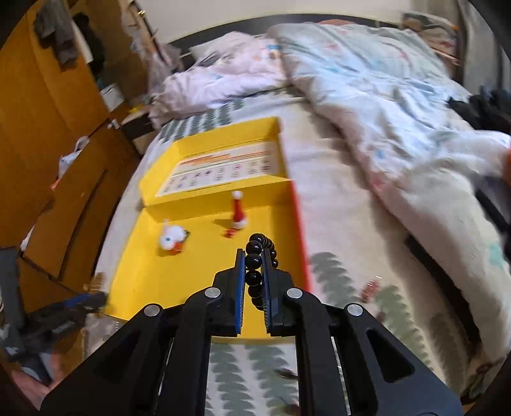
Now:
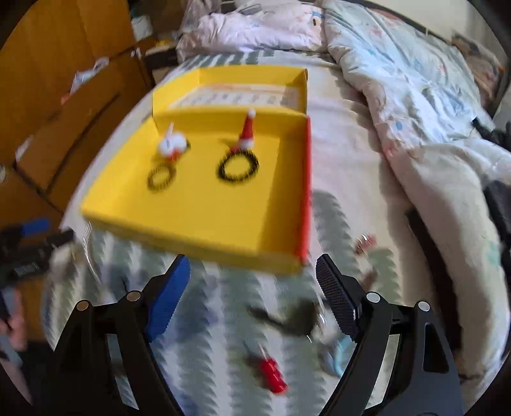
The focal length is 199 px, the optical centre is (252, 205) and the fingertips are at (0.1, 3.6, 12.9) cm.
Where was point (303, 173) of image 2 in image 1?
[298, 242]
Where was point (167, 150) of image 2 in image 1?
[168, 243]
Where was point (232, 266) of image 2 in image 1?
[258, 345]
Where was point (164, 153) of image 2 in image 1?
[166, 246]
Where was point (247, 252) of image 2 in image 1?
[265, 338]
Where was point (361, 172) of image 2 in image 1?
[353, 217]
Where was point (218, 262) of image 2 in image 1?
[244, 344]
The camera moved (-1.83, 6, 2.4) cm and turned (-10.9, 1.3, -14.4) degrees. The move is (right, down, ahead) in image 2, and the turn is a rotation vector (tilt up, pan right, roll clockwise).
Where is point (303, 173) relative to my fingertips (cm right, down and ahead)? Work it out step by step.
In image 1: (298, 242)
Lens distortion: too large to triangulate
Depth: about 26.8 cm
Right of the camera: about 7.2 cm
Down from the camera: about -4.6 cm
From the fingertips = (right, down, depth) - fingertips = (7.2, -4.6, 26.8) - (0.1, 3.6, 12.9) = (7.1, -8.2, 13.9) cm
Between the fingers? no
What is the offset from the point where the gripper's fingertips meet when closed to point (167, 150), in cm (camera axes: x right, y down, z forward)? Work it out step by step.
In image 1: (168, 243)
Lens distortion: too large to triangulate
Depth: about 30.3 cm
Right of the camera: about -14.3 cm
Down from the camera: about -9.3 cm
From the fingertips = (right, down, depth) - fingertips = (-14.3, -9.3, 30.3) - (0.1, 3.6, 12.9) = (-14.4, -12.9, 17.4) cm
Between the fingers? no
